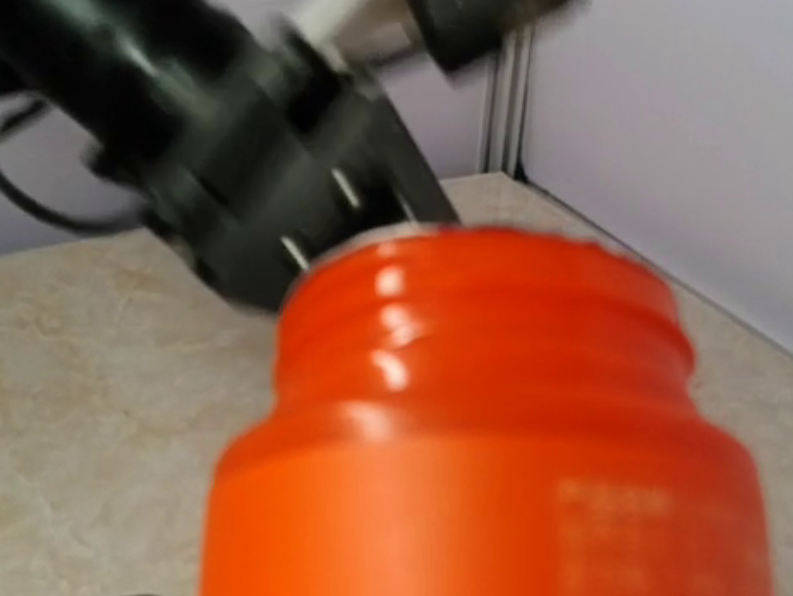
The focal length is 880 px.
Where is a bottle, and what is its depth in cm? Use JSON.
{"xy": [488, 548], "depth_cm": 5.5}
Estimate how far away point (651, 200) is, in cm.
79.4
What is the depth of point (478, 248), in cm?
6.9
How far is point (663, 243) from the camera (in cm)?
79.2
